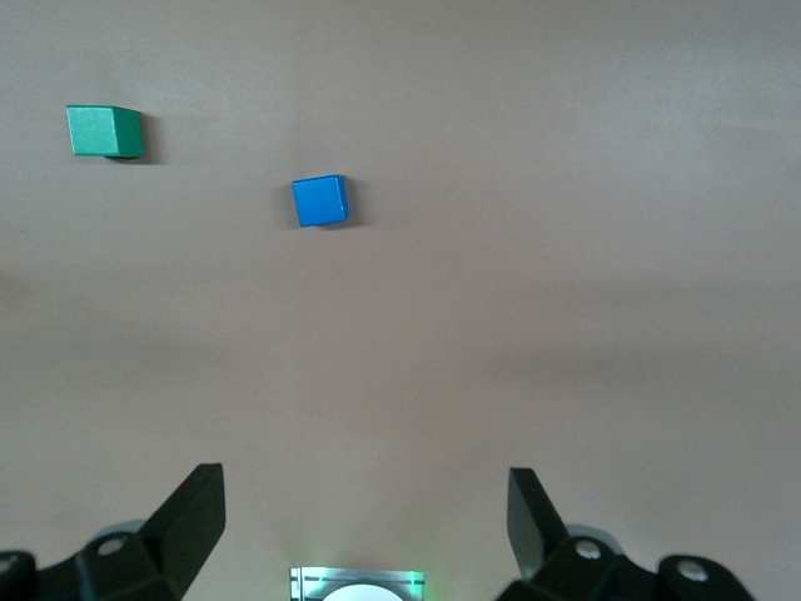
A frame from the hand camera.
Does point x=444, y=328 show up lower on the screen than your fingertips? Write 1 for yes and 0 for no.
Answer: 0
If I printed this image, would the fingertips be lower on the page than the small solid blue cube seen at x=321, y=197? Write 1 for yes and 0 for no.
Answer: 1
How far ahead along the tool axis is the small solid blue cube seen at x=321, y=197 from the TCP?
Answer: 0.373 m
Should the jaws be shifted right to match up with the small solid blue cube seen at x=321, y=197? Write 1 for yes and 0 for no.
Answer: 0
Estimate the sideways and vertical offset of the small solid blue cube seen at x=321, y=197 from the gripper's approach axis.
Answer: left by 0.074 m, up by 0.130 m
